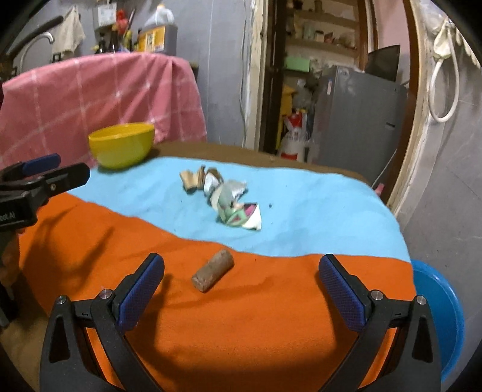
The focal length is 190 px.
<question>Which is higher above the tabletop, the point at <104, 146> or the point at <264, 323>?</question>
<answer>the point at <104, 146></answer>
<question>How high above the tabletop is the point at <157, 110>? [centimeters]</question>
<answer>7.4 cm</answer>
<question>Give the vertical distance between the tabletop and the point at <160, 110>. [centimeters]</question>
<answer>7.1 cm</answer>
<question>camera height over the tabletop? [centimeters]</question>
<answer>11.5 cm</answer>
